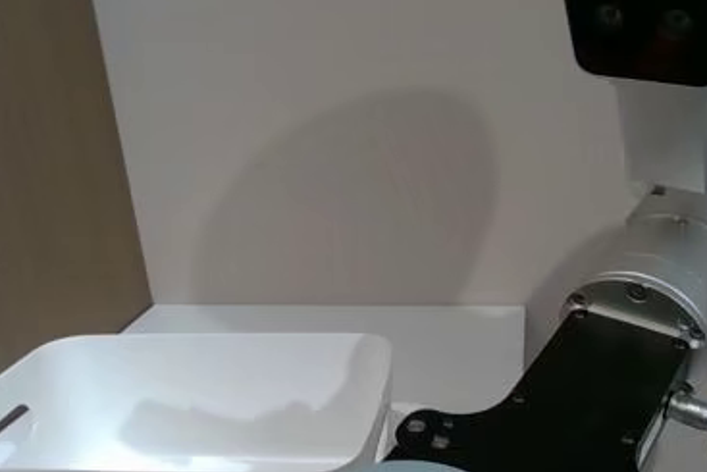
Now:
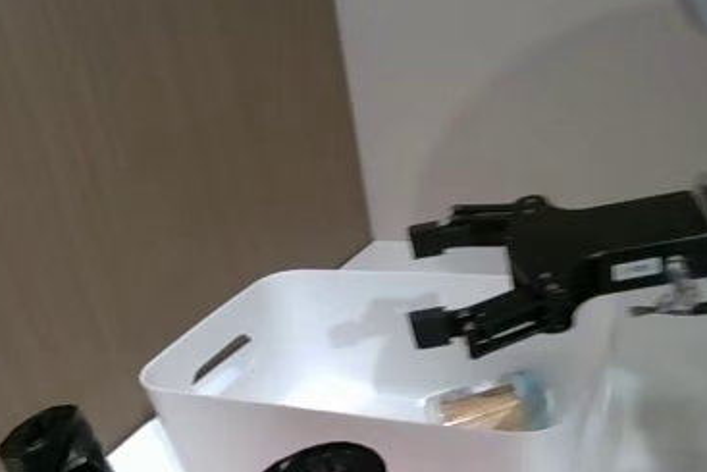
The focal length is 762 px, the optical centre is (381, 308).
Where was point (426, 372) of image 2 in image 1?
[216, 429]
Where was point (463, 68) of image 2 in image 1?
[238, 137]
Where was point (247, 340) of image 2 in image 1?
[25, 409]
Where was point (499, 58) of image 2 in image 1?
[273, 129]
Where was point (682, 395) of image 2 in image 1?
hidden
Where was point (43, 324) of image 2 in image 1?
out of view
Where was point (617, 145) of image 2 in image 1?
[382, 210]
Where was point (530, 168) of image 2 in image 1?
[305, 231]
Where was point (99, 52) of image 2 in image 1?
out of view
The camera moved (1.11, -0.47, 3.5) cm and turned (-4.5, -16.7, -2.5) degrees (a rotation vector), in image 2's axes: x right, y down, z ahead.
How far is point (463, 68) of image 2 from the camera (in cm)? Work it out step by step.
In image 1: (238, 137)
Lens distortion: small
Corrected for the turn = (238, 137) rotated by (4.5, 16.7, 2.5) degrees = (470, 73)
Shift in x = 470 − 463 = 7 px, too small to triangulate
Depth ≈ 85.8 cm
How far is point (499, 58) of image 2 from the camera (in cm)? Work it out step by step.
In image 1: (273, 129)
Lens distortion: small
Corrected for the turn = (273, 129) rotated by (4.5, 16.7, 2.5) degrees = (506, 64)
Shift in x = 506 − 499 = 7 px, too small to triangulate
Depth ≈ 83.5 cm
